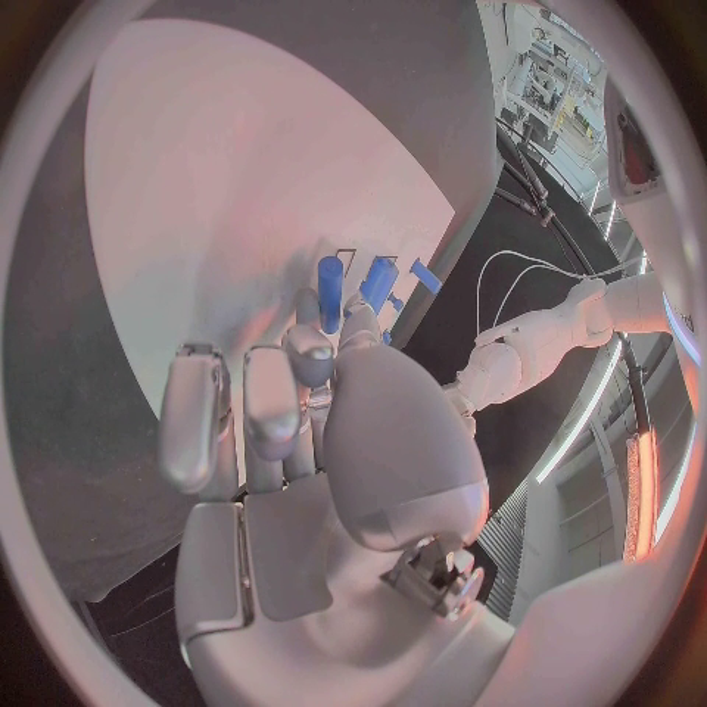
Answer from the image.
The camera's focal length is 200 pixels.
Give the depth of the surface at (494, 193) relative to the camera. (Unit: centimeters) It's 49.0 centimeters away.
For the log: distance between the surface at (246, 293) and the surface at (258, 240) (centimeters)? Looks like 2.4 centimeters.
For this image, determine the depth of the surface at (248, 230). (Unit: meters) Close to 0.076 meters.
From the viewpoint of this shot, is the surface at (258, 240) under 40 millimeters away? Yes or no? no
